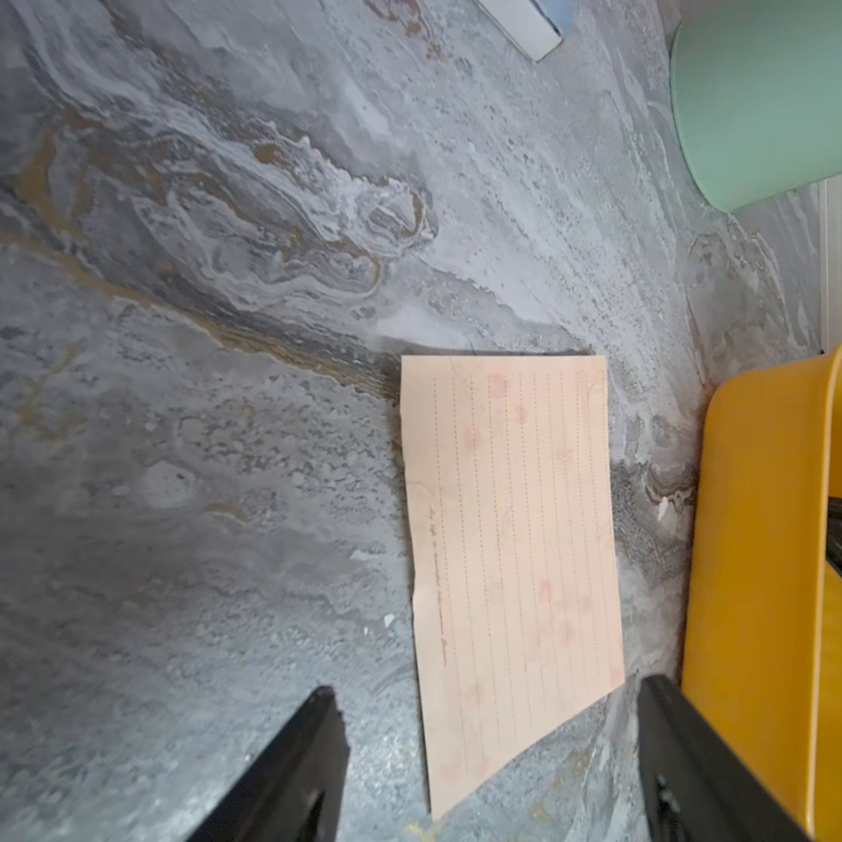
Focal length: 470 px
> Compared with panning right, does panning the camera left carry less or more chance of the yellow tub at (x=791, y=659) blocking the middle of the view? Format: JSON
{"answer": "less"}
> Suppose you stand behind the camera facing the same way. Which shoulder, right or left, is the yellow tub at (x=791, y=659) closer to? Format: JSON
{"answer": "right"}
